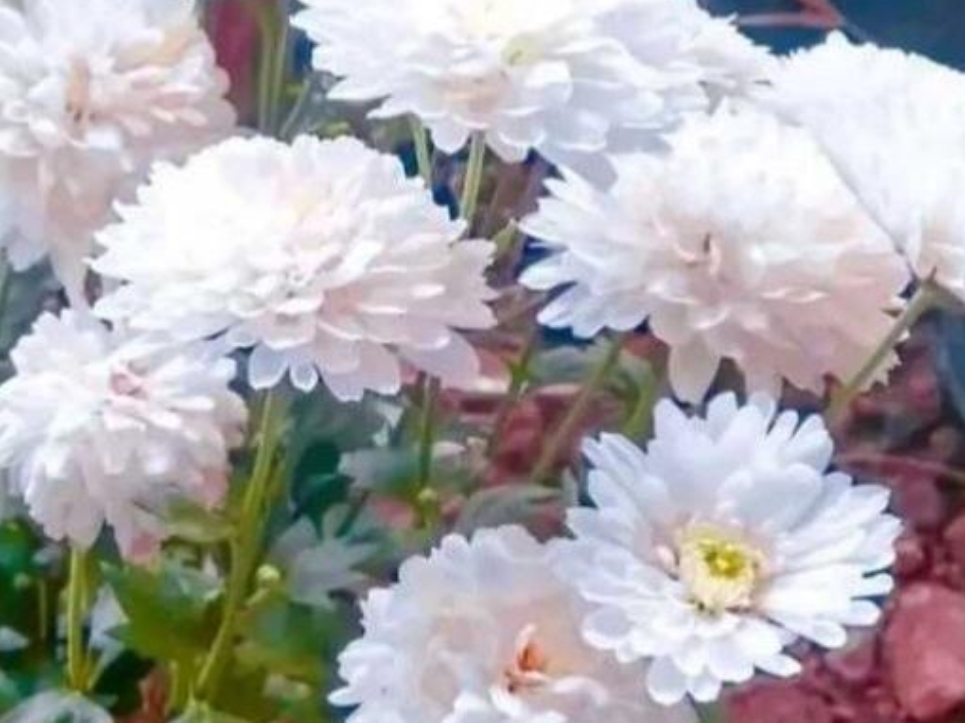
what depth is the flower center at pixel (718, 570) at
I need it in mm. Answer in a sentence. The distance from the camera to the flower center at pixel (718, 570) is 536 mm.
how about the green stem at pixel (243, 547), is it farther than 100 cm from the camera no
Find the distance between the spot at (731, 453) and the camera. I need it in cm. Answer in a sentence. The spot at (731, 453) is at a depth of 55.1 cm.
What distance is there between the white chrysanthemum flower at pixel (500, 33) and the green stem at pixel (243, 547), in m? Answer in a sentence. The white chrysanthemum flower at pixel (500, 33) and the green stem at pixel (243, 547) are 0.108 m apart.
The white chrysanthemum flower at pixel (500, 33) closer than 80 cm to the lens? yes
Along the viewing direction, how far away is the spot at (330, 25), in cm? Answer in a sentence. From where the picture was taken, the spot at (330, 25) is about 55.6 cm away.
